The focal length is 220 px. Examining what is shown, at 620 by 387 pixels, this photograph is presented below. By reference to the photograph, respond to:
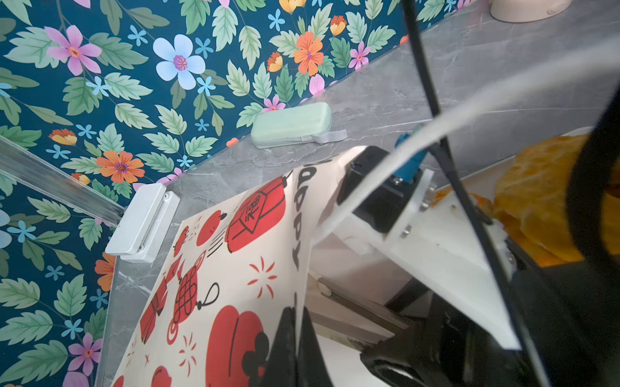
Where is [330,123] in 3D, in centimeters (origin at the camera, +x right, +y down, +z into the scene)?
(6.3, -13.3, 41.8)

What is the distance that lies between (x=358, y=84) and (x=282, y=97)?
18.2cm

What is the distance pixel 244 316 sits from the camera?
0.381 feet

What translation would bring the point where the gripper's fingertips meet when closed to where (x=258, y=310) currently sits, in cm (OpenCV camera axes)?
(-2.0, 0.4, 1.8)

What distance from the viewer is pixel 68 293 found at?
40.4cm

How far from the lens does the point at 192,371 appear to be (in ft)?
0.402

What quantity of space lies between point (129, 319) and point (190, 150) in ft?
1.125

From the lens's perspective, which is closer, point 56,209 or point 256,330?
point 256,330

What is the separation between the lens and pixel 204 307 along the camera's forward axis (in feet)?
0.466

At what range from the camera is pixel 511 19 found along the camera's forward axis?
435 mm

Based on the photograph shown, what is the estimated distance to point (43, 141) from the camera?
0.414 m

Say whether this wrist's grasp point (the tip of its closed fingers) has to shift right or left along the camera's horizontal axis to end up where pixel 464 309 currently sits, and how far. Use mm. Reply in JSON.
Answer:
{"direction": "right", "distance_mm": 70}

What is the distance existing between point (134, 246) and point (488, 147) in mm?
590

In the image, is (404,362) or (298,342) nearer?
(298,342)

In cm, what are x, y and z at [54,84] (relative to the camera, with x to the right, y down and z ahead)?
(-41.6, -18.0, 36.9)

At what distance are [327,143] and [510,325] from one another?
371 millimetres

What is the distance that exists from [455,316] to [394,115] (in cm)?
38.4

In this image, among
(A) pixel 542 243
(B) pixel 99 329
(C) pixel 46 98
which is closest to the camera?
(A) pixel 542 243

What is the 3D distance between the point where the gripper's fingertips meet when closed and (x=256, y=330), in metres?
0.026

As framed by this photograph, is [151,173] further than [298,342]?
Yes

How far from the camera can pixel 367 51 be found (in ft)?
1.751

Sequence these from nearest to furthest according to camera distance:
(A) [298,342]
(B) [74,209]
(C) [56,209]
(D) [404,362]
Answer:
(A) [298,342] → (D) [404,362] → (C) [56,209] → (B) [74,209]

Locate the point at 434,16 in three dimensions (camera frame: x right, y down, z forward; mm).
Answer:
(341, -418, 538)

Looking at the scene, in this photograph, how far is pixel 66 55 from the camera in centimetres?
35.3

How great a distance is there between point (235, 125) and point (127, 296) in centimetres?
39.2

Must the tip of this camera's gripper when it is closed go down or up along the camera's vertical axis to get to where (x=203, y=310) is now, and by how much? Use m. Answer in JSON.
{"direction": "down", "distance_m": 0.018}

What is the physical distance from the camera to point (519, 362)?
8.3cm
